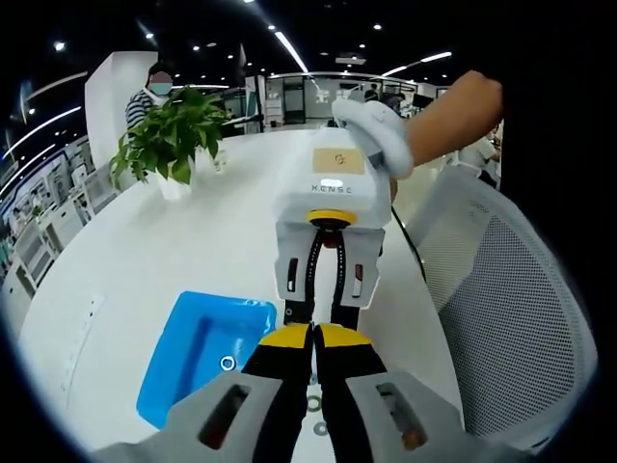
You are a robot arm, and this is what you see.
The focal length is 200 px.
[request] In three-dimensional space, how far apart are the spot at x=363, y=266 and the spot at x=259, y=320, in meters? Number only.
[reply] 0.134
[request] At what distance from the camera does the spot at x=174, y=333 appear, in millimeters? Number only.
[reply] 170
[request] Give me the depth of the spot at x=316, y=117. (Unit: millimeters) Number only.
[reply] 5517
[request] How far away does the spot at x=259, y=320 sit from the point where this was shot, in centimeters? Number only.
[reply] 20.8
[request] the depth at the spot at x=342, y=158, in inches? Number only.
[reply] 3.8
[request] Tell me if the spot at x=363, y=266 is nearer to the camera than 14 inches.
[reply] Yes.
